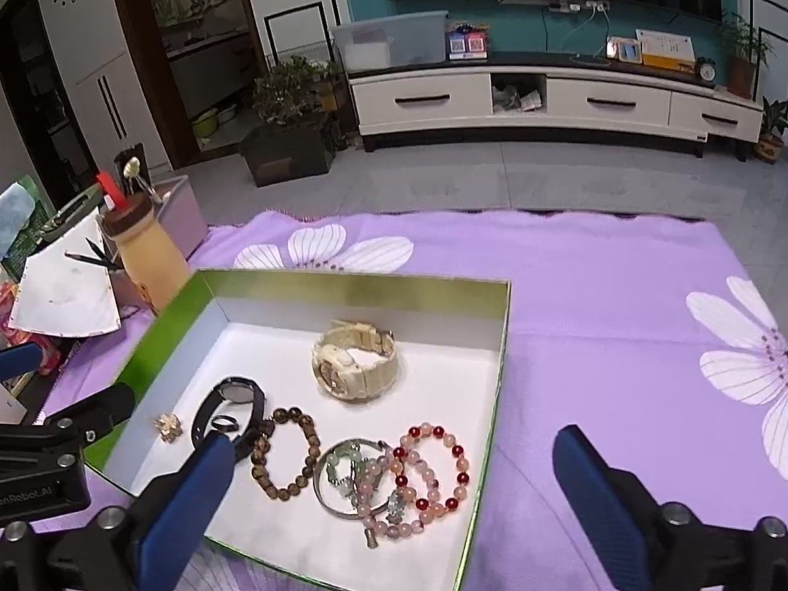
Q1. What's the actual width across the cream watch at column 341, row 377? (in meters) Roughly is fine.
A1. The physical width of the cream watch at column 341, row 377 comes out to 0.06 m.

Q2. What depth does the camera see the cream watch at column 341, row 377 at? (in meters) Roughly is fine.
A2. The depth of the cream watch at column 341, row 377 is 0.27 m.

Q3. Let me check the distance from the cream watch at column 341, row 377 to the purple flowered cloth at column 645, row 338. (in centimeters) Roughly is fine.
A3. In the real scene, the cream watch at column 341, row 377 and the purple flowered cloth at column 645, row 338 are separated by 25 cm, point to point.

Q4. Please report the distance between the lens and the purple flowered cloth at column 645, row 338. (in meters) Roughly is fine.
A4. The range from the camera to the purple flowered cloth at column 645, row 338 is 0.29 m.

